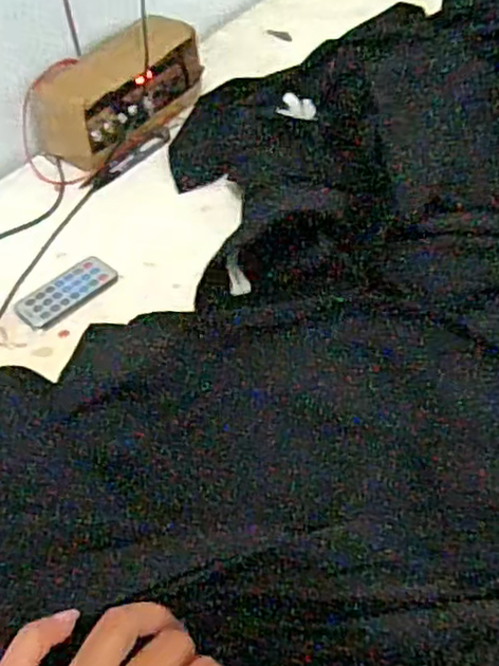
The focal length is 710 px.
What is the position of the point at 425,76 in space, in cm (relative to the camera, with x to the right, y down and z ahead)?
(15.0, -21.9, 61.3)

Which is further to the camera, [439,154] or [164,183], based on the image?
[164,183]

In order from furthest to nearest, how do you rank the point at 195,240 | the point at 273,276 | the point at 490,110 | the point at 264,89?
1. the point at 264,89
2. the point at 195,240
3. the point at 490,110
4. the point at 273,276

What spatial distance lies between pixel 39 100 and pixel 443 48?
0.379 meters

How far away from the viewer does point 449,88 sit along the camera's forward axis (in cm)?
60.4

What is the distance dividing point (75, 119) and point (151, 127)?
0.284ft

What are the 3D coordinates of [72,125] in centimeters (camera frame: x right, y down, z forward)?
(-17.2, -20.2, 68.2)

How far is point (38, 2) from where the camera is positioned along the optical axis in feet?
2.212

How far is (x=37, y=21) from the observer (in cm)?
68.1

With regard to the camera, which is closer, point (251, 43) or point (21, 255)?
point (21, 255)

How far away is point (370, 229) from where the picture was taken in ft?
1.777

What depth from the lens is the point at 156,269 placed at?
622 mm

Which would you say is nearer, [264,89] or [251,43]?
[264,89]

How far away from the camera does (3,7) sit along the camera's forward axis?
25.50 inches

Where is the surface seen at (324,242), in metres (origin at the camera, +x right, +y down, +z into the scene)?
(0.056, -0.068, 0.539)

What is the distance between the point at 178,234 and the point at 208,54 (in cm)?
30.1

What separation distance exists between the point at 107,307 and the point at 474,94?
35.0 cm

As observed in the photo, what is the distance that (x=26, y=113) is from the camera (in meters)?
0.696

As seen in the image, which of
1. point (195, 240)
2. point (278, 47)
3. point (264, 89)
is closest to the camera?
point (195, 240)

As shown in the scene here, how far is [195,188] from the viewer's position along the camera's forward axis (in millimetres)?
682

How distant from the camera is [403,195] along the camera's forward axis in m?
0.551

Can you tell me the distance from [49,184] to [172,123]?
0.145 metres

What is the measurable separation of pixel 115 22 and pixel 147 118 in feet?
0.377
